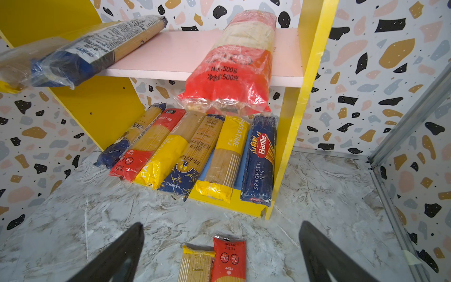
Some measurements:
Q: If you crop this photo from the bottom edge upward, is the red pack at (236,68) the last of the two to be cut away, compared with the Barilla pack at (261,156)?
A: yes
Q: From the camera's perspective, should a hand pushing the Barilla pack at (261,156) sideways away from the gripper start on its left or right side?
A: left
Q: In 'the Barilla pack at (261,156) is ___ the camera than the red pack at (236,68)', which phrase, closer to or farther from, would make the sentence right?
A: farther from
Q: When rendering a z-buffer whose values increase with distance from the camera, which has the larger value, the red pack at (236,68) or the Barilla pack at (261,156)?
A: the Barilla pack
